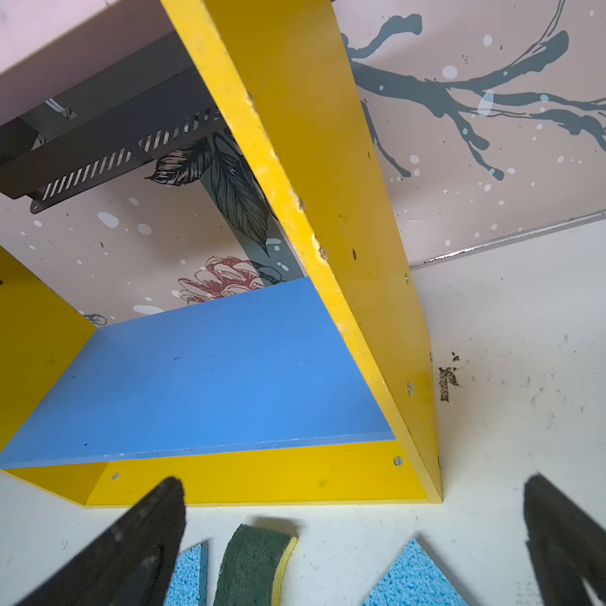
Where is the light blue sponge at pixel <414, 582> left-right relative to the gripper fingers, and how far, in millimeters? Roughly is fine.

Right by 51 mm.

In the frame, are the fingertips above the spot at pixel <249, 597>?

Yes.

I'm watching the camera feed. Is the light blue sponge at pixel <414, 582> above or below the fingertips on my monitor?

Below.

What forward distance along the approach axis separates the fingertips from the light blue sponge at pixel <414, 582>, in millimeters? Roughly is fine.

100 mm.

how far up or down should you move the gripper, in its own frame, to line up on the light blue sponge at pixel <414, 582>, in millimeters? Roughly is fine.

Down by 248 mm.

